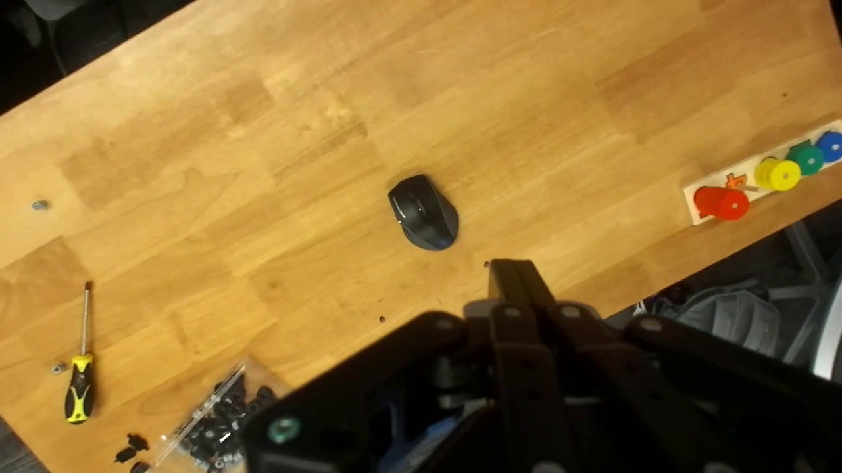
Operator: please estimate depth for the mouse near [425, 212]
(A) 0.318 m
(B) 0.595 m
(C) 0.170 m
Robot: (B)
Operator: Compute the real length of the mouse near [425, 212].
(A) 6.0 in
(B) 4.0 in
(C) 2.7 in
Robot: (B)
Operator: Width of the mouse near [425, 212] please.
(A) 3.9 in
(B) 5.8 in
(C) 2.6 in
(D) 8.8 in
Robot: (C)
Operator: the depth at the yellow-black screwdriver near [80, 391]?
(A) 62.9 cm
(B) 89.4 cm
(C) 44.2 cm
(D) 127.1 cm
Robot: (A)
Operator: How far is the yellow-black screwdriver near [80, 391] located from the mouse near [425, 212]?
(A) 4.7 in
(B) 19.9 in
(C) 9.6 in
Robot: (B)
